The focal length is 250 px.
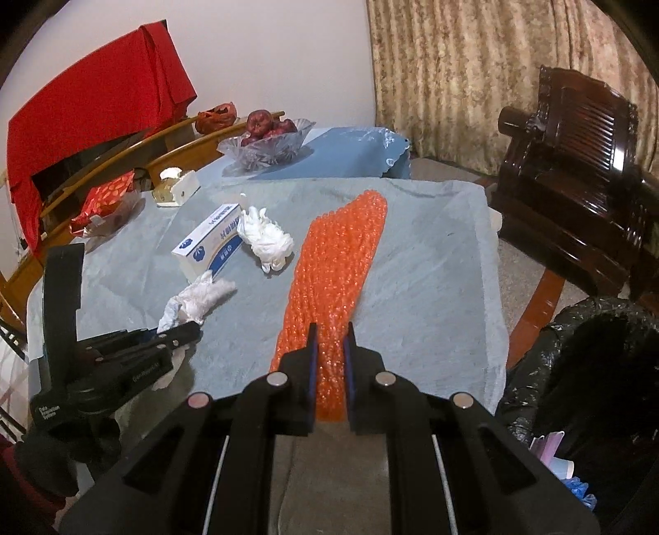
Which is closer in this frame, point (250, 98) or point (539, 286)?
point (539, 286)

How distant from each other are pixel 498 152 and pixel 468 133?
28.5 cm

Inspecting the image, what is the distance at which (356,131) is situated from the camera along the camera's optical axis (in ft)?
2.64

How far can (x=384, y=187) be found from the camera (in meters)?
0.36

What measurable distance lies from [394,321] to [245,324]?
0.14 metres

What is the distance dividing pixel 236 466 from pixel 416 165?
2.12 m

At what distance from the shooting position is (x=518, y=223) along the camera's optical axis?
893 mm

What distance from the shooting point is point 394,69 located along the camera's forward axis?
1655mm

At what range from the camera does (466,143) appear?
5.270ft

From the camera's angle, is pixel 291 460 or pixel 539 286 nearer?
pixel 291 460

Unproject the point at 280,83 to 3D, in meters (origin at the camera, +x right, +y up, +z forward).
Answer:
(-0.373, 1.389, 1.477)

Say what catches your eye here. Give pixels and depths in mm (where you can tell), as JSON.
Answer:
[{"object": "black trash bag", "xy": [577, 362]}, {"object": "blue cloth", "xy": [433, 268], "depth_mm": 240}, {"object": "long orange foam net", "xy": [341, 263]}]

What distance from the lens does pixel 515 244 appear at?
98.2 centimetres

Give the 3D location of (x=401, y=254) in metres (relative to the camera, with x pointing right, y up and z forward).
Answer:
(0.076, 0.016, 0.265)

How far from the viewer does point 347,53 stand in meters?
1.60

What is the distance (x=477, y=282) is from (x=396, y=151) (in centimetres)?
74.7

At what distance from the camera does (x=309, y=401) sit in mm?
70

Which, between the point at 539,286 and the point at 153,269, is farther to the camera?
the point at 539,286
